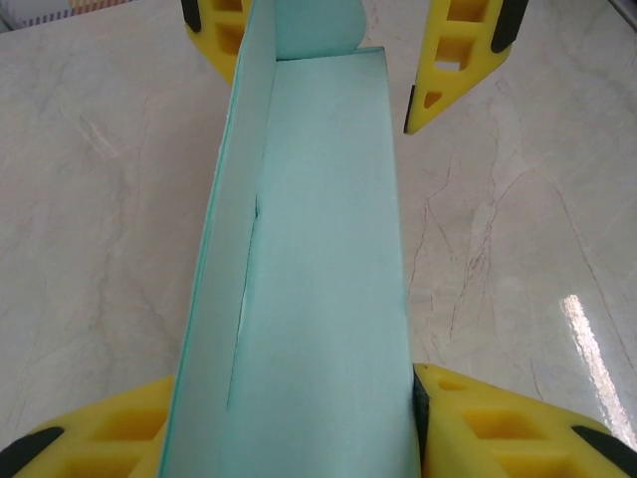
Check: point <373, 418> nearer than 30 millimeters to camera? No
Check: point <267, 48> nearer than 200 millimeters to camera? Yes
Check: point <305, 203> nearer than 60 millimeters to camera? No
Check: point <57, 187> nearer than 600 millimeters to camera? Yes
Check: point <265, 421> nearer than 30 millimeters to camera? No
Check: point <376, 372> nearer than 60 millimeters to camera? No
